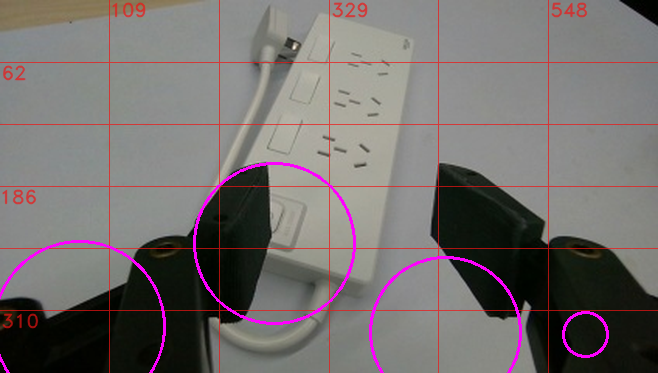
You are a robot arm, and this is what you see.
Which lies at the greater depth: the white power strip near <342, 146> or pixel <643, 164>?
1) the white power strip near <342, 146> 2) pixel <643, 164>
2
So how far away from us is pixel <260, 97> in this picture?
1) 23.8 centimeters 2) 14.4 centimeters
1
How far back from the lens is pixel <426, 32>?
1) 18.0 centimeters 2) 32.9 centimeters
2
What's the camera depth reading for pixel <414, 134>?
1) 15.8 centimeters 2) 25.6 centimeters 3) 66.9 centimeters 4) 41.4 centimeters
2
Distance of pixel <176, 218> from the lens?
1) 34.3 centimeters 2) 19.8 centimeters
2
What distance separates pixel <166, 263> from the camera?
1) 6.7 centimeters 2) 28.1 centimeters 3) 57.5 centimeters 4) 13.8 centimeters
1
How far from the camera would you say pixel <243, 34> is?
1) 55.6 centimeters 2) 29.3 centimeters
2
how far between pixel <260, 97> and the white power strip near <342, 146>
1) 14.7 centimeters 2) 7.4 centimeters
2
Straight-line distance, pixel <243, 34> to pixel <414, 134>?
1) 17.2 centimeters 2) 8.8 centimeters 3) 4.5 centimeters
1
